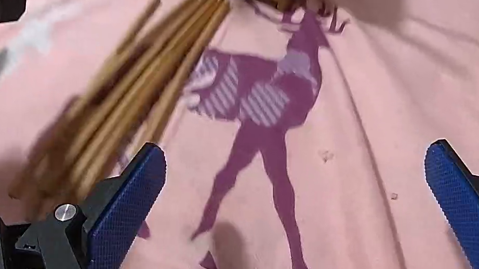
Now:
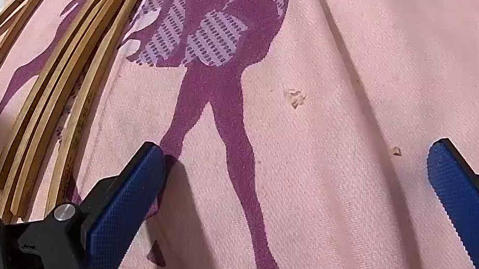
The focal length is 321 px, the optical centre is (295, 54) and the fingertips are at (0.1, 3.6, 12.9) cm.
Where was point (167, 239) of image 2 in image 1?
[220, 250]
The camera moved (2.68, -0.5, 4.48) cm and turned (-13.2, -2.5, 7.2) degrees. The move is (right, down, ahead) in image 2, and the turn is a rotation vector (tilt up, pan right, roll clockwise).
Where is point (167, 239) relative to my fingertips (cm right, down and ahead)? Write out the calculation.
In image 1: (220, 250)
Lens distortion: too large to triangulate
Estimated depth ≈ 9.1 cm
Right of the camera ≈ -4.4 cm
Down from the camera ≈ 6.4 cm
Offset = (right, down, depth) - fingertips = (-4.4, 6.4, 9.1) - (0.1, 3.6, 12.9) = (-4.5, 2.8, -3.8) cm
Is that point where the fingertips would close? maybe
